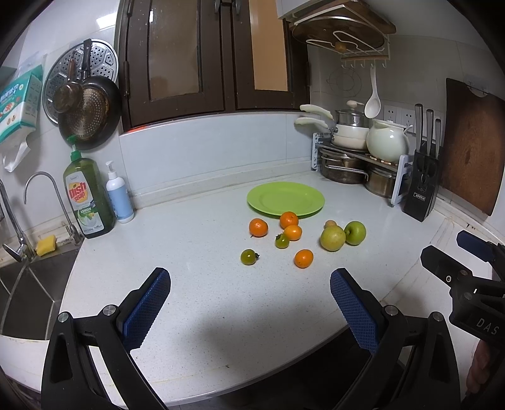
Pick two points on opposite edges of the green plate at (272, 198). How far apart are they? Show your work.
Physical size ~ 21.9 cm
Edge pixels: (246, 197), (324, 200)
Apparent size = sqrt((324 - 246)**2 + (200 - 197)**2) = 78 px
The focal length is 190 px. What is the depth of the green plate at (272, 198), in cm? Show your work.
Distance = focal length * physical size / apparent size = 190 * 21.9 / 78 = 53.3 cm
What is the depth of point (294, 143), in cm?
72.9
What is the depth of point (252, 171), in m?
0.69
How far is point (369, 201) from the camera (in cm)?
53.5
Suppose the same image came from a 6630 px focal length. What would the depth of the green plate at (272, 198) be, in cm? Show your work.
Distance = focal length * physical size / apparent size = 6630 * 21.9 / 78 = 1861.5 cm
